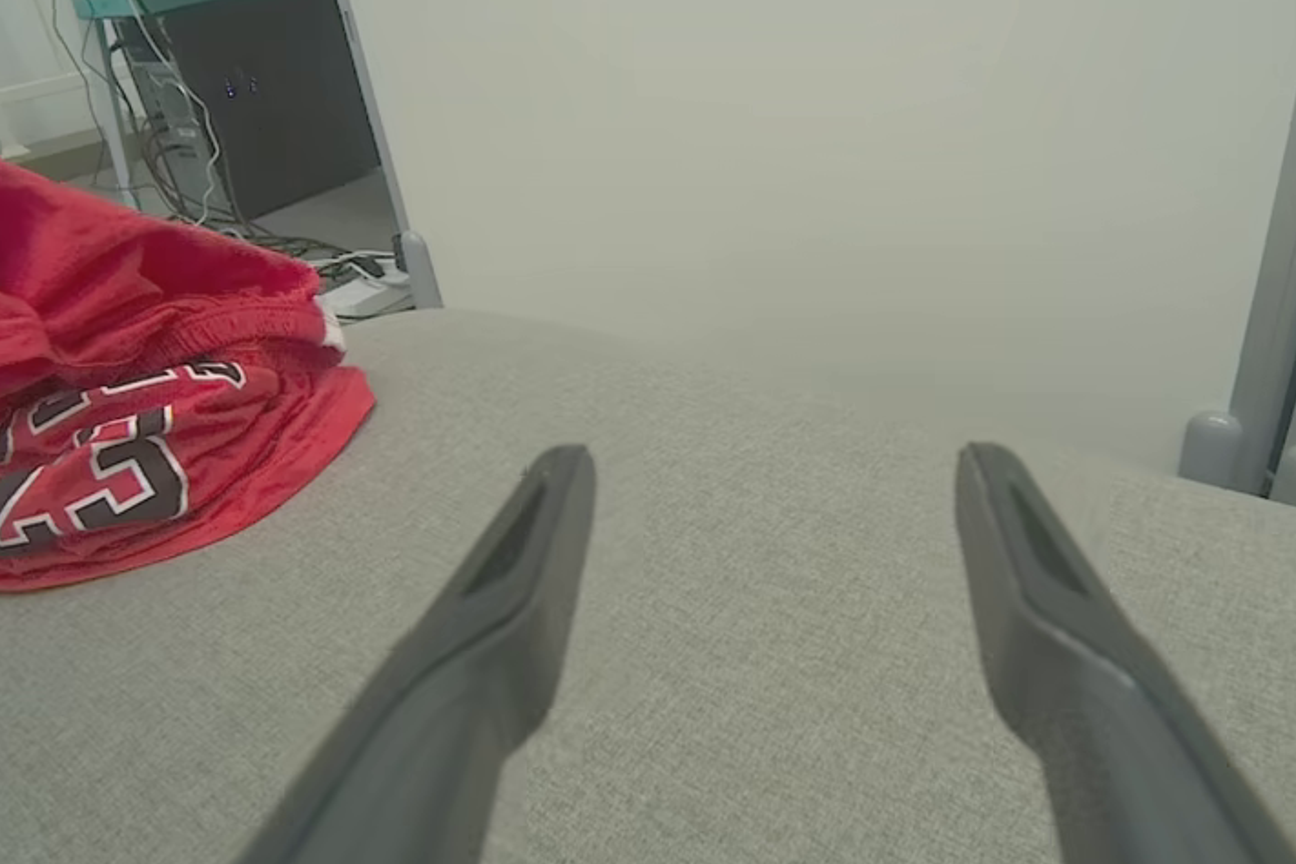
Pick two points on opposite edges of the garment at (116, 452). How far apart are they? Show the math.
Physical span ~ 15.6 cm
Edges: (90, 578), (165, 221)
Apparent span = sqrt((165 - 90)**2 + (578 - 221)**2) = 365 px
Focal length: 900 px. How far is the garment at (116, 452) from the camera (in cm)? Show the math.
Distance from the camera = focal length * physical span / apparent span = 900 * 15.6 / 365 = 38.5 cm
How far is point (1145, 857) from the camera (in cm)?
6.3
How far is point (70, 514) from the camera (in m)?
0.356
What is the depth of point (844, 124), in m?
0.739
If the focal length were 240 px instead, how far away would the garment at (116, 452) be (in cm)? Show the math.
Distance from the camera = focal length * physical span / apparent span = 240 * 15.6 / 365 = 10.3 cm
